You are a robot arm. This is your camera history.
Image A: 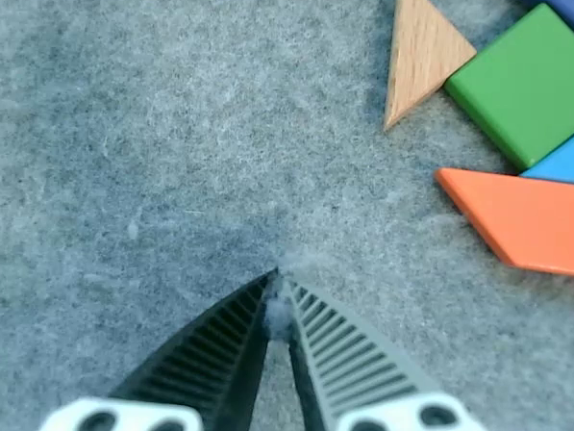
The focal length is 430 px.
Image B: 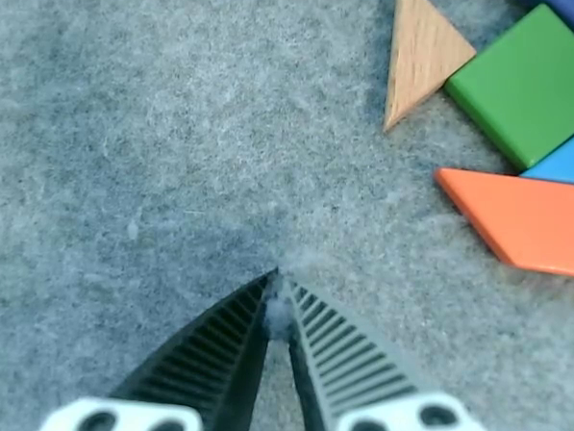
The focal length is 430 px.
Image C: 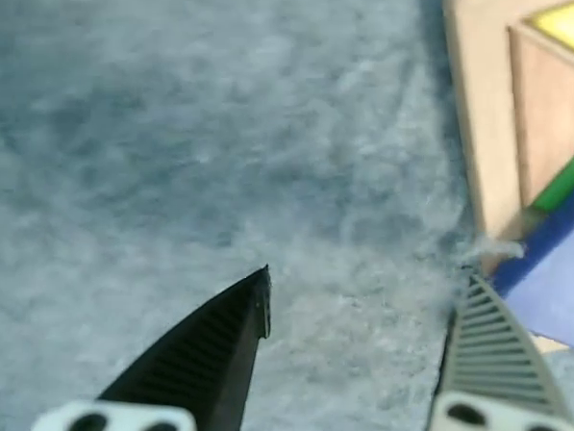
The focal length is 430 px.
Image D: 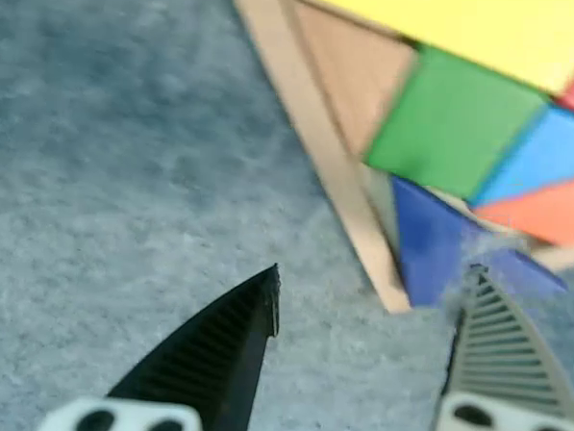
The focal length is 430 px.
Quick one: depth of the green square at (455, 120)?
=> It's about 11.5 centimetres away.
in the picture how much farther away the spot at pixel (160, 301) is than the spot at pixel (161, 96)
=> 4.6 centimetres more distance.
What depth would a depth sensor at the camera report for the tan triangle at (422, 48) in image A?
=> About 12.7 centimetres from the camera.
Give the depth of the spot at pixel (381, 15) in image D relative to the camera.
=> The depth is 10.3 centimetres.
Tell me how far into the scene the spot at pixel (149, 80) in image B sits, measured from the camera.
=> Approximately 14.6 centimetres.
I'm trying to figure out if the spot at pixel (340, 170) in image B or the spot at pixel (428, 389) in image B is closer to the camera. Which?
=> The spot at pixel (428, 389) in image B is the nearer one.
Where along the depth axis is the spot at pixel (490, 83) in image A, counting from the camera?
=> 12.4 centimetres from the camera.
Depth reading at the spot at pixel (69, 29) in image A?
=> I'd estimate 15.1 centimetres.
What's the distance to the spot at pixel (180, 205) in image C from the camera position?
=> About 13.3 centimetres from the camera.
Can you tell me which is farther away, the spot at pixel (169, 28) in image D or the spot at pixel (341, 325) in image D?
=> It would be the spot at pixel (341, 325) in image D.
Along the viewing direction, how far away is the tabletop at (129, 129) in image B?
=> 14.5 centimetres.
